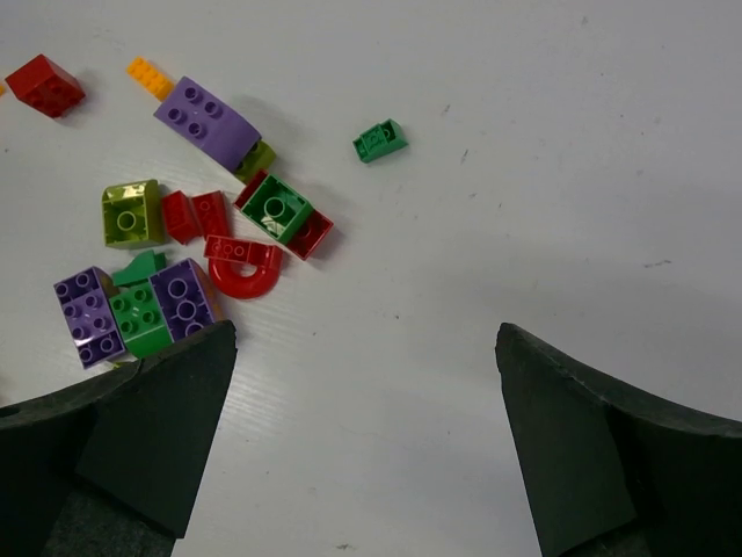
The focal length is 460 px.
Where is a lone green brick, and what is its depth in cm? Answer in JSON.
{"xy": [382, 139], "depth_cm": 31.1}
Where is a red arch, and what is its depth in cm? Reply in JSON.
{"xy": [245, 267], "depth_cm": 32.0}
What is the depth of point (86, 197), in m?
0.334
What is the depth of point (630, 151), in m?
0.316
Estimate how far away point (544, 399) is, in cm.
10.5
